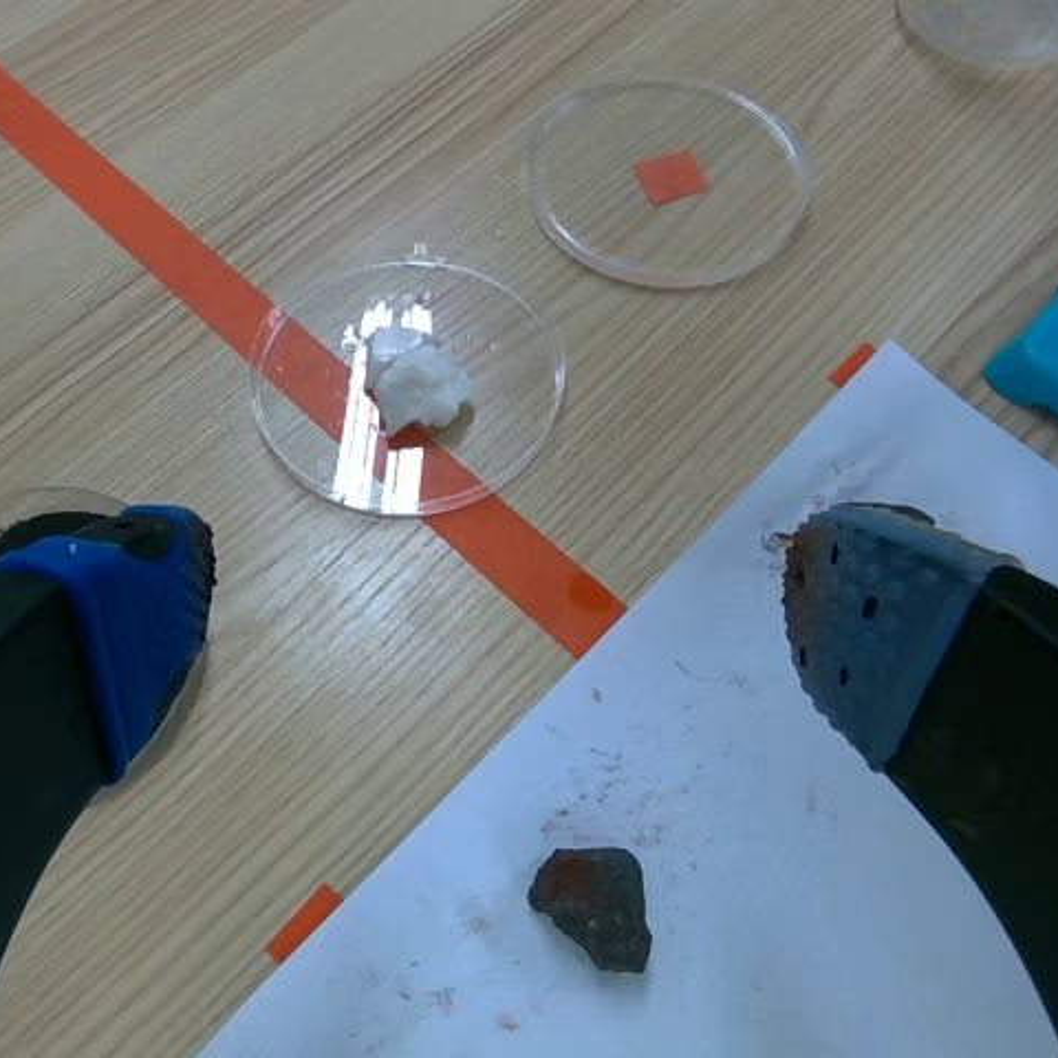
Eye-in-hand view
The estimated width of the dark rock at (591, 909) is 2 cm.
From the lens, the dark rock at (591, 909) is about 18 cm away.
